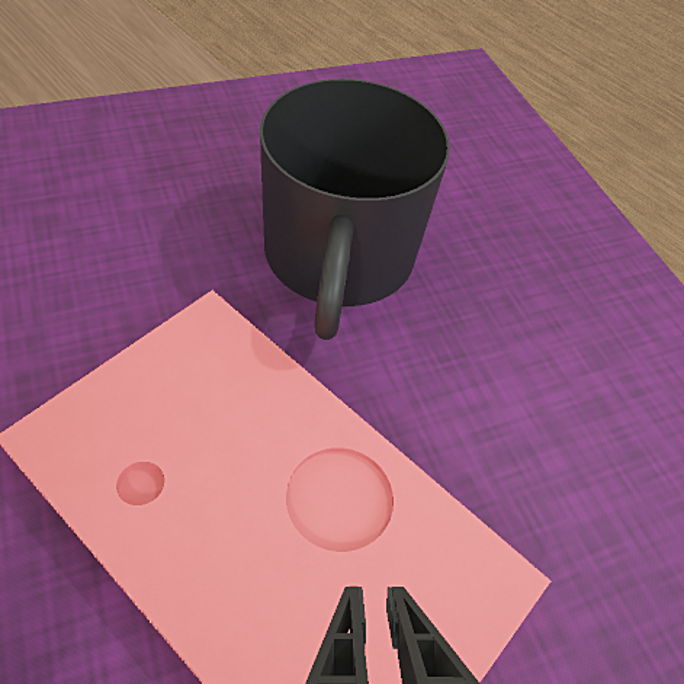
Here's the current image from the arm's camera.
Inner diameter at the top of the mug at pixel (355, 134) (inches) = 3.1
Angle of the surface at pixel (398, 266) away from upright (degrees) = 2
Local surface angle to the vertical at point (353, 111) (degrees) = 1
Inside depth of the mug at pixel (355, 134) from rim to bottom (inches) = 2.6
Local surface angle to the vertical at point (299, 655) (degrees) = 90
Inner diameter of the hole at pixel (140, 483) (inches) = 0.7
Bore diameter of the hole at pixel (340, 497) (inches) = 1.6
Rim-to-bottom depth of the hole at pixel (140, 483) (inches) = 0.2
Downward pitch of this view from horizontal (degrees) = 54
